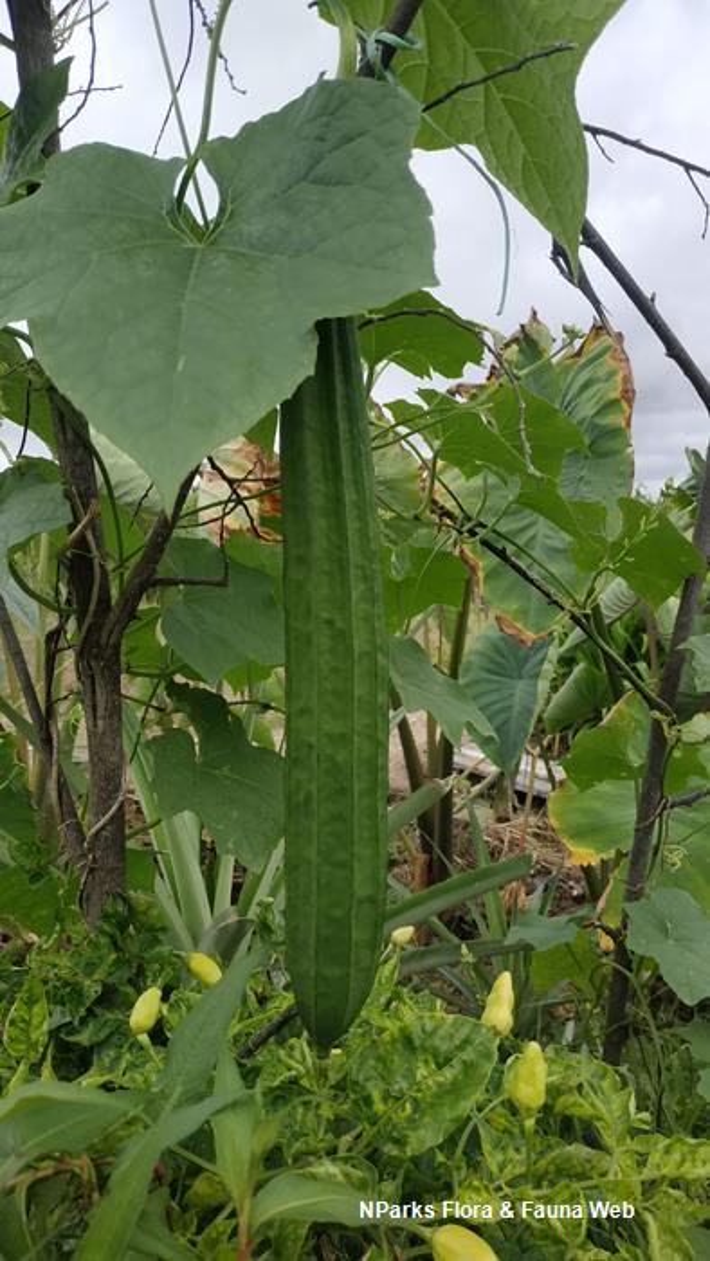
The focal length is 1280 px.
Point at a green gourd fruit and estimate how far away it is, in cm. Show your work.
Location: (334, 687)
Edges: (328, 319), (334, 1038)
Size in the image = sqrt((334 - 328)**2 + (1038 - 319)**2) = 719 px
Real size ~ 35.6 cm
Distance from the camera = focal length * real size / size in the image = 1280 * 35.6 / 719 = 63.4 cm
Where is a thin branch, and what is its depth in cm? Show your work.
Location: (552, 598)
Edges: (435, 501), (673, 714)
Size in the image = sqrt((673 - 435)**2 + (714 - 501)**2) = 319 px
Real size ~ 25.9 cm
Distance from the camera = focal length * real size / size in the image = 1280 * 25.9 / 319 = 103.9 cm
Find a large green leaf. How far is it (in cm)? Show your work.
Location: (172, 1115)
Edges: (92, 1260), (247, 957)
Size in the image = sqrt((247 - 92)**2 + (1260 - 957)**2) = 340 px
Real size ~ 14.7 cm
Distance from the camera = focal length * real size / size in the image = 1280 * 14.7 / 340 = 55.3 cm
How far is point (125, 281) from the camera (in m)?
0.50
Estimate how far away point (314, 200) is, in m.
0.53
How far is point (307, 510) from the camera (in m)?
0.62
